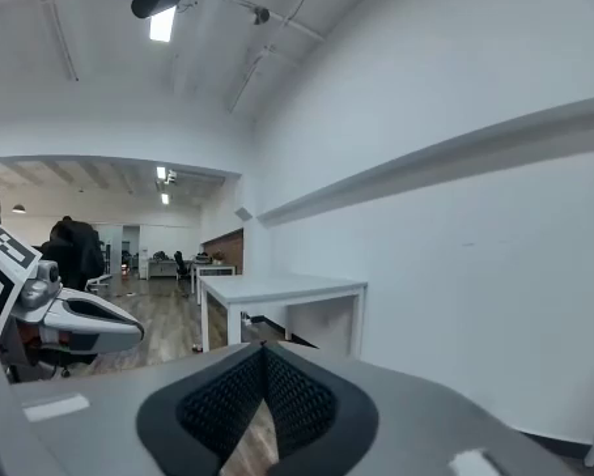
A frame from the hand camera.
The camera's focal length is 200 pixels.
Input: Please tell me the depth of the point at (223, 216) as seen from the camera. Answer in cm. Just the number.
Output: 437.0
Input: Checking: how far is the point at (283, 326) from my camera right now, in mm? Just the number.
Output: 2283
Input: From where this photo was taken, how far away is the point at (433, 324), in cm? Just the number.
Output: 98.4
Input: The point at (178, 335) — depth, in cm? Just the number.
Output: 192.4
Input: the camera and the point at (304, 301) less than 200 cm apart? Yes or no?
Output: Yes
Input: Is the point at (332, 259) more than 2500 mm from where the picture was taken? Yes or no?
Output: No
